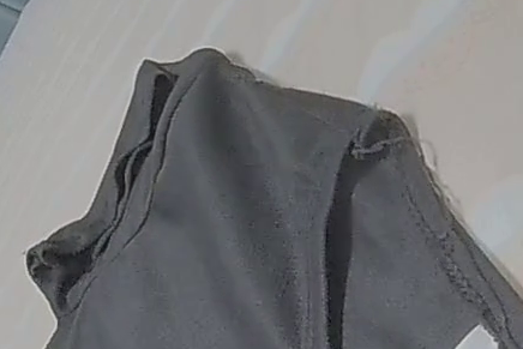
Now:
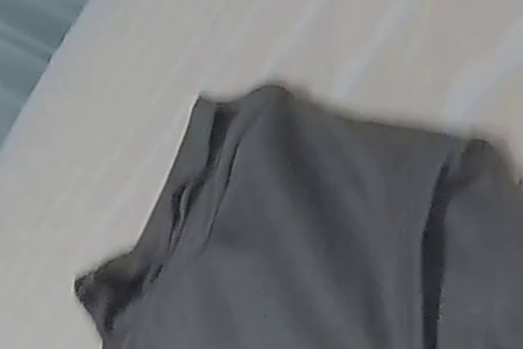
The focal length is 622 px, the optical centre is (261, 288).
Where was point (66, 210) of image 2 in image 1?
[30, 177]
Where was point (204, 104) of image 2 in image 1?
[148, 71]
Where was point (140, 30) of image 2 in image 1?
out of view
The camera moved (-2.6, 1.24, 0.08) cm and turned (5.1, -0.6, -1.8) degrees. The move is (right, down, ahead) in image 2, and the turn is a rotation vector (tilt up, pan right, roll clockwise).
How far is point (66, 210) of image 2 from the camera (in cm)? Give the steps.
Same point in image 1: (30, 177)
Lens distortion: too large to triangulate
Depth by eye ≈ 59.5 cm
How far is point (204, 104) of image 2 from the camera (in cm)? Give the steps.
Same point in image 1: (148, 71)
Lens distortion: too large to triangulate
Depth by eye ≈ 35.6 cm
